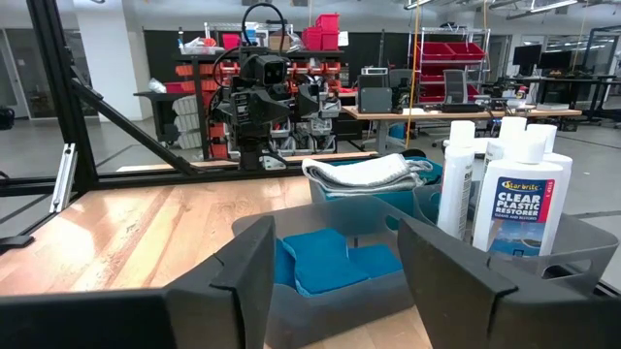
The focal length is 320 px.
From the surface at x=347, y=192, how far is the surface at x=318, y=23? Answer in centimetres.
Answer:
Close to 232.0 centimetres.
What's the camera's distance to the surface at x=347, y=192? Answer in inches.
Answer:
The surface at x=347, y=192 sits about 20.2 inches away.
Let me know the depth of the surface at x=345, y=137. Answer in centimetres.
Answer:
355.1 centimetres, roughly.
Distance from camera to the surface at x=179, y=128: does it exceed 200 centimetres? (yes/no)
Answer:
Yes.
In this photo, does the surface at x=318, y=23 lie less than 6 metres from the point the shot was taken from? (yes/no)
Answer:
Yes.
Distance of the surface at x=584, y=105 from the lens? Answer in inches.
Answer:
I'd say 207.3 inches.
